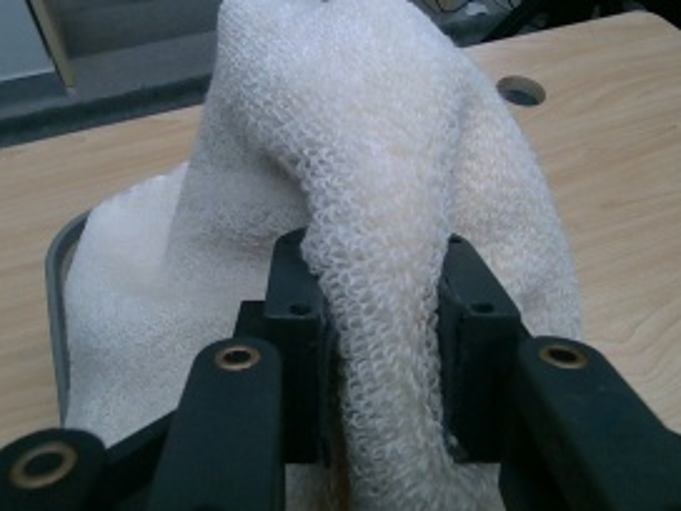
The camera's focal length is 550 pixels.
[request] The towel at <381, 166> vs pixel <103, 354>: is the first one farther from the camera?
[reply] no
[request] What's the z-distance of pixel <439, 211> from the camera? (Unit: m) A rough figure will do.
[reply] I'd estimate 0.09m.
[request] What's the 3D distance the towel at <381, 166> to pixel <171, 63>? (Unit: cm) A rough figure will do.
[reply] About 158cm.
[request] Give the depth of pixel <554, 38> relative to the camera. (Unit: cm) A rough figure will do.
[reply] Pixel <554, 38> sits about 62cm away.
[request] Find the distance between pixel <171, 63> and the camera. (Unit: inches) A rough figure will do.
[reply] The camera is 59in from pixel <171, 63>.
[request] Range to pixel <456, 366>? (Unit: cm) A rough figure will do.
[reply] It's about 8cm away.
